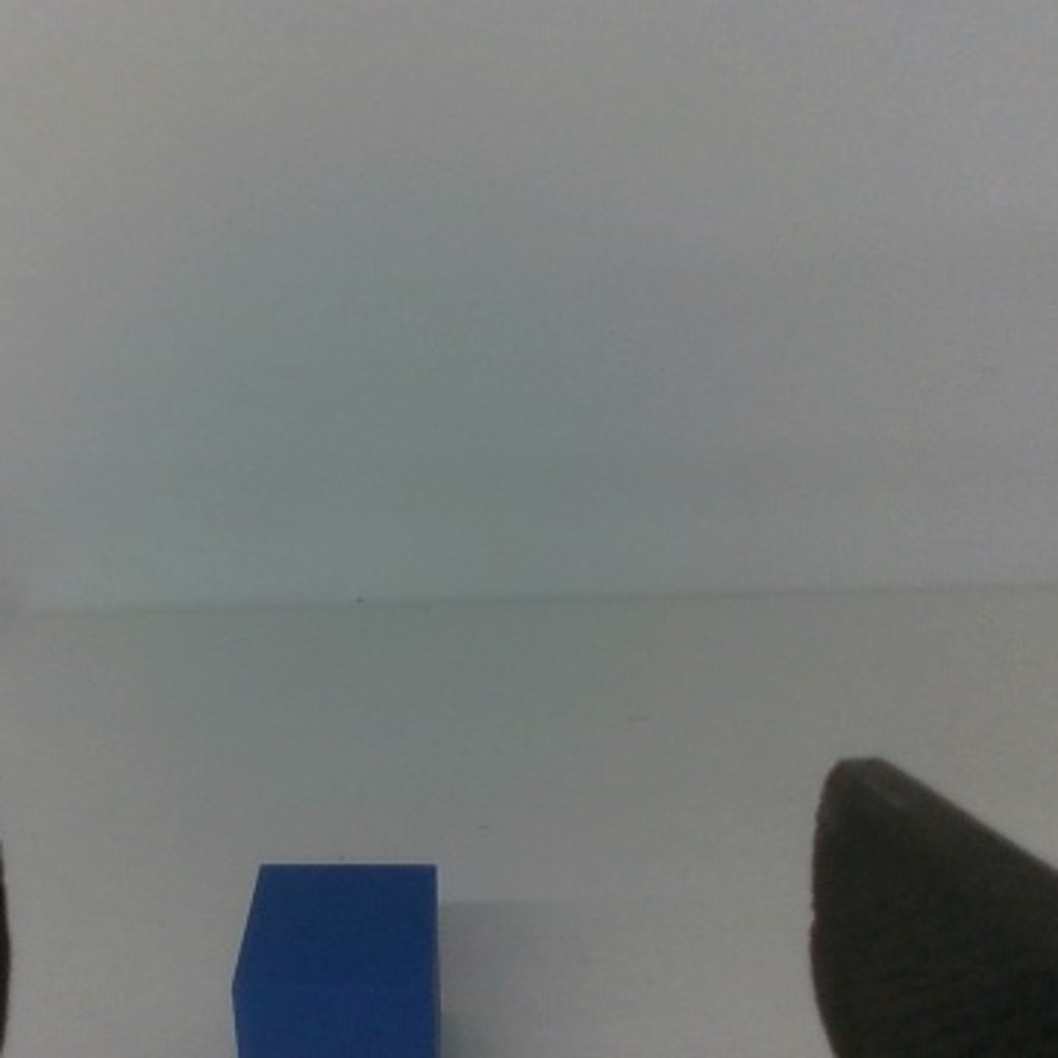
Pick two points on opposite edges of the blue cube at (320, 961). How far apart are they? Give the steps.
Physical span ≈ 5.1 cm
Edges: (239, 961), (436, 961)
Span in the image = 436 - 239 = 197 px
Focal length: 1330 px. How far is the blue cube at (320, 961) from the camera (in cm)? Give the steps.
Depth = focal length * physical span / span in the image = 1330 * 5.1 / 197 = 34.4 cm
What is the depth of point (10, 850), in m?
0.483
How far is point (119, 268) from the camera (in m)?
0.605
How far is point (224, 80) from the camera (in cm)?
57.2
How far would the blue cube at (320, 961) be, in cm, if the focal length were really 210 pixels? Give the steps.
Depth = focal length * physical span / span in the image = 210 * 5.1 / 197 = 5.4 cm
